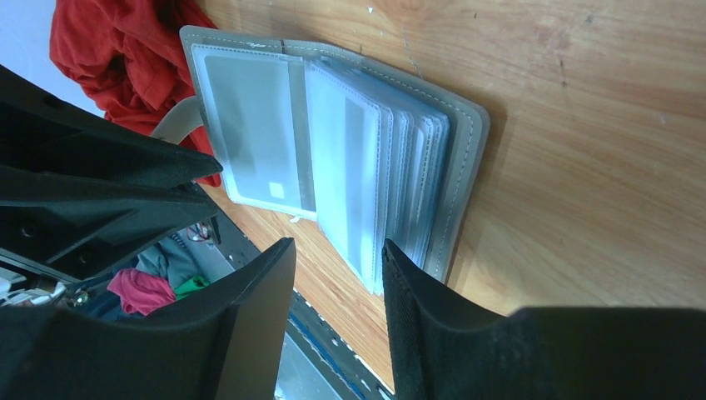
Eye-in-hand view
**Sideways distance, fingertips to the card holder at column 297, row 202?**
Something like 2.4 centimeters to the left.

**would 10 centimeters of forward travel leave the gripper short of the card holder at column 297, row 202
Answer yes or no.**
no

